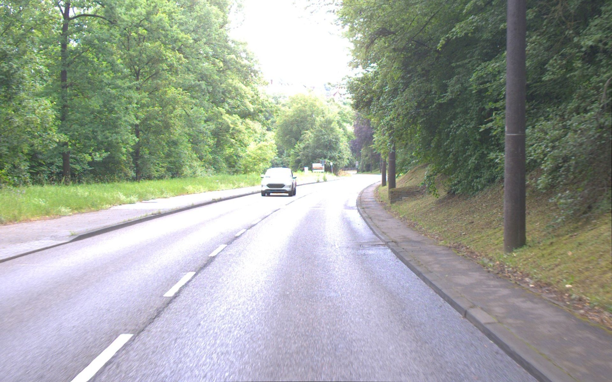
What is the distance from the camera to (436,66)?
1120 inches

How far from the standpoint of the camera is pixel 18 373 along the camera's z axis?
8171 mm

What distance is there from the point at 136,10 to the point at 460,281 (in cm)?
4591

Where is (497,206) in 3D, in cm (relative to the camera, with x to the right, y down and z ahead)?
(445, 45, 2513)

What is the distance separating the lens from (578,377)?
7.69m

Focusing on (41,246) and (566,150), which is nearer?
(566,150)

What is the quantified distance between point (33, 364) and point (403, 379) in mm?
2917

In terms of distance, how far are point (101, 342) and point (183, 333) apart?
860 mm

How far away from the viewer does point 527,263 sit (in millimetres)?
15210

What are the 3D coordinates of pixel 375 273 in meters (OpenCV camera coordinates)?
(1.06, 1.28, 16.29)

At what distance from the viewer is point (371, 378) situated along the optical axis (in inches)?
321

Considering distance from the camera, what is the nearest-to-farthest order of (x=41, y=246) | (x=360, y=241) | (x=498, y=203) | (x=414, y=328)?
(x=414, y=328), (x=41, y=246), (x=360, y=241), (x=498, y=203)

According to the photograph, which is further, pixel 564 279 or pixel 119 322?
pixel 564 279

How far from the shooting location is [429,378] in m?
8.11

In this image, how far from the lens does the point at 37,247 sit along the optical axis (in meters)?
20.5

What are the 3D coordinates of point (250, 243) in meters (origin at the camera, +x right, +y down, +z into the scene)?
(-1.13, 1.18, 23.05)

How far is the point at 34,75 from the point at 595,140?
26.8m

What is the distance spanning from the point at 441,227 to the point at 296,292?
481 inches

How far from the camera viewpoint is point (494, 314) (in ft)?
36.0

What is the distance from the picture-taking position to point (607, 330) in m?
9.73

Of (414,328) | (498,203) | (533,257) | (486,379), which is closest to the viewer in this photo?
(486,379)

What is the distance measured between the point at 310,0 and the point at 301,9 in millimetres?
2655

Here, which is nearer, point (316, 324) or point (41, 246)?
point (316, 324)
